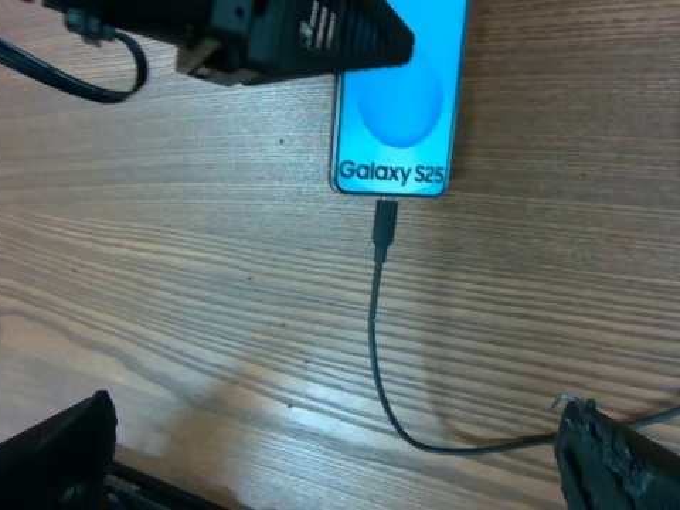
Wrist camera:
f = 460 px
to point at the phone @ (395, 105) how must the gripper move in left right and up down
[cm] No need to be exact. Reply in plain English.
The planar move that aligns the end effector with the phone @ (395, 105) is 3 cm to the right and 4 cm up.
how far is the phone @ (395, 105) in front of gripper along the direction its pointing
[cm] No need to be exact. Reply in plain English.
Depth-wise, along the approach, the phone @ (395, 105) lies in front of the fingers by 17 cm.
